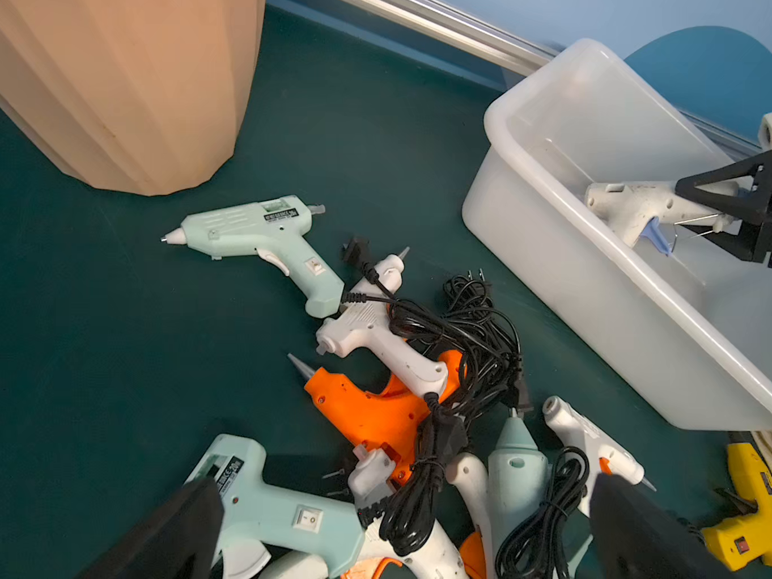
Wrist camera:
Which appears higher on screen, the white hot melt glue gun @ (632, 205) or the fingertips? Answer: the white hot melt glue gun @ (632, 205)
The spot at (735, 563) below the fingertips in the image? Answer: yep
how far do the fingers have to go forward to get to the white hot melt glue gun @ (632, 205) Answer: about 320 mm
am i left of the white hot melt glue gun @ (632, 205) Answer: yep
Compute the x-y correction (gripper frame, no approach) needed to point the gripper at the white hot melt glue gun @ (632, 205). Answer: right by 234 mm, down by 40 mm
